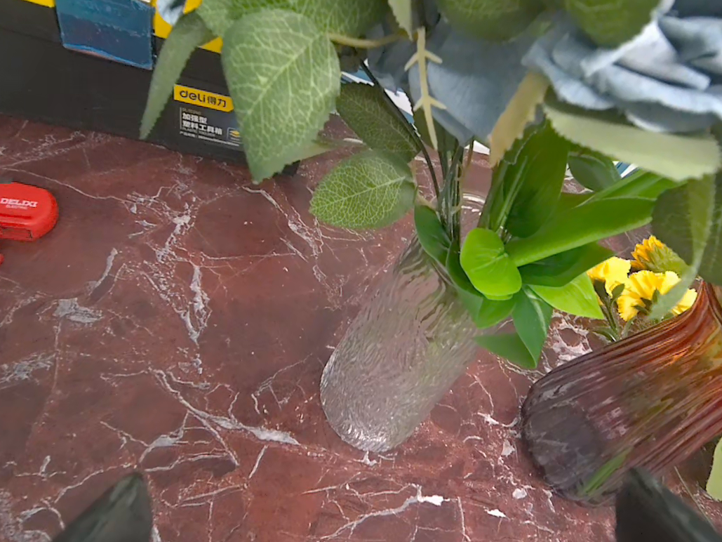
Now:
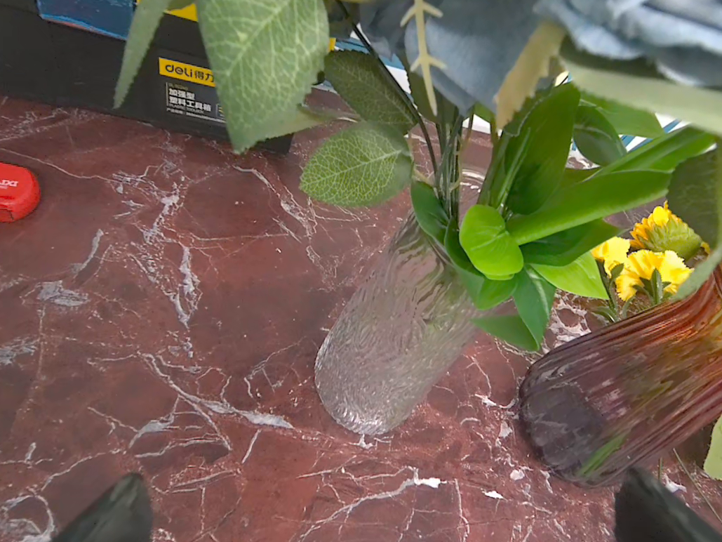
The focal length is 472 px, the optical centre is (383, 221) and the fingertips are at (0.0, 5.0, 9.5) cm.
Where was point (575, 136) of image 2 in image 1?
[570, 163]
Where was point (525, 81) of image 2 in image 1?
[515, 124]
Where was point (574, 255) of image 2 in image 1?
[570, 277]
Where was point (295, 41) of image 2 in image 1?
[309, 84]
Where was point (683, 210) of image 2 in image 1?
[666, 236]
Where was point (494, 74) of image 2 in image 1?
[490, 110]
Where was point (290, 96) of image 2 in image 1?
[304, 133]
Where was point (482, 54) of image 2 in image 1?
[479, 92]
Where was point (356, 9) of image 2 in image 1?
[364, 51]
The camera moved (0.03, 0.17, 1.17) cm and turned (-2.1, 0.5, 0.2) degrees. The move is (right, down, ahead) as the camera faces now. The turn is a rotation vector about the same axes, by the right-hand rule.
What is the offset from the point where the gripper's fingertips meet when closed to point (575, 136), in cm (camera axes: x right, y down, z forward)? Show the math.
In image 1: (570, 163)
Lens distortion: small
Corrected for the turn = (570, 163) rotated by (2.1, -0.5, -0.2) degrees = (566, 145)
Disparity in x = 566 - 575 = -9 px, too small to triangulate
Depth ≈ 21.1 cm
Right of the camera ≈ 8.6 cm
Down from the camera ≈ -3.6 cm
Offset = (right, down, depth) - fingertips = (8.6, -3.6, 21.1) - (0.0, 5.0, 9.5) = (8.6, -8.6, 11.6) cm
Would the fingertips close on that exact spot? no
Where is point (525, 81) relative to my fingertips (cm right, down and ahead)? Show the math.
In image 1: (515, 124)
Lens distortion: small, but non-square pixels can throw off triangulation
Depth ≈ 9.4 cm
Right of the camera ≈ 2.8 cm
Down from the camera ≈ -2.6 cm
Offset = (right, down, depth) - fingertips = (2.8, -2.6, 9.4) - (0.0, 5.0, 9.5) = (2.8, -7.6, -0.1) cm
Would the fingertips close on that exact spot? no
